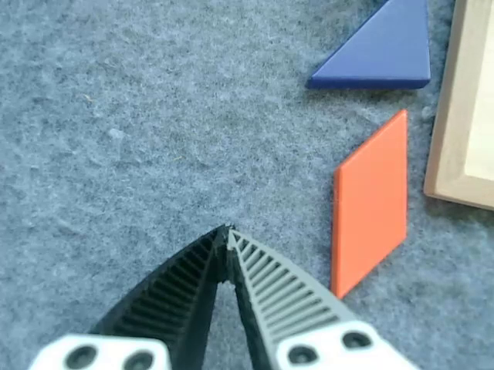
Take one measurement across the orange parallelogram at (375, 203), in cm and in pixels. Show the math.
Actual size ≈ 2.6 cm
Edge pixels: (333, 203), (407, 203)
Size in the image = 407 - 333 = 74 px
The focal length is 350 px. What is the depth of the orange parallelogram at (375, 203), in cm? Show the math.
Depth = focal length · actual size / size in the image = 350 · 2.6 / 74 = 12.3 cm
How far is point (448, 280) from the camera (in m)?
0.13
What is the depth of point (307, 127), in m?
0.14
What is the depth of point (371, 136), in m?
0.14
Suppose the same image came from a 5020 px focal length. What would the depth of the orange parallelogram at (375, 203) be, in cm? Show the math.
Depth = focal length · actual size / size in the image = 5020 · 2.6 / 74 = 176.4 cm
